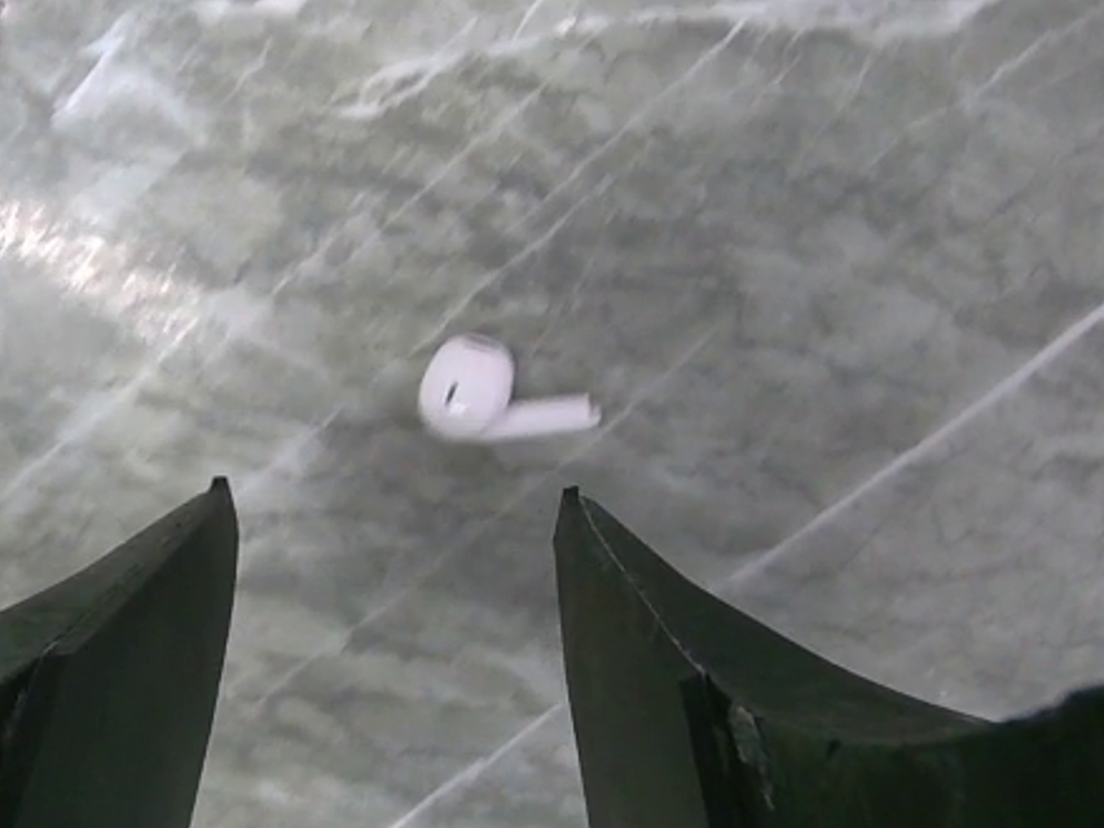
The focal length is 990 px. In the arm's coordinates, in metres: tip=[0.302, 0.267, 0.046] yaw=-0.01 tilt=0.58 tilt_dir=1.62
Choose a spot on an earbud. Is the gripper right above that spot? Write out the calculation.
Earbud: at (466, 391)
Where the gripper would land: (405, 445)
Error right in the image ≈ 0.011 m
Error up in the image ≈ 0.010 m
Image right, in the arm's axes = (cos(yaw), sin(yaw)) = (cos(-0.01), sin(-0.01)) = (1.000, -0.010)
Image up, in the arm's axes = (-sin(yaw), cos(yaw)) = (0.010, 1.000)
Move = error right * image right + error up * image up = 0.011 * (1.000, -0.010) + 0.010 * (0.010, 1.000) = (0.011, 0.010) m
Goal = tip + move = (0.302, 0.267) + (0.011, 0.010) = (0.313, 0.277) m
Length of the move = sqrt(0.011^2 + 0.010^2) = 0.015 m
Lined up (within 0.02 m)? 0.015 < 0.02, so yes
